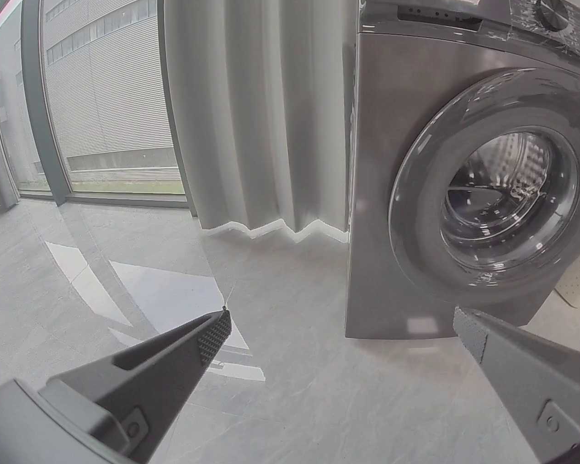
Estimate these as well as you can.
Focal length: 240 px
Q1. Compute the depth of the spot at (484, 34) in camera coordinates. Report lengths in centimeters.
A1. Roughly 17.3 cm.

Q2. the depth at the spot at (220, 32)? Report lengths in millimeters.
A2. Roughly 639 mm.

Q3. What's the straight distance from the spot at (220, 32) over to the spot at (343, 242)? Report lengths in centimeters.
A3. Roughly 94.4 cm.

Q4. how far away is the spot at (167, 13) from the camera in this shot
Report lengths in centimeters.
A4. Roughly 60.3 cm.

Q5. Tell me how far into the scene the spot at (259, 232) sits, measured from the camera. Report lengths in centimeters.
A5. Roughly 111.6 cm.

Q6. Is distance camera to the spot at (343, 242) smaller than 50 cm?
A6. No.

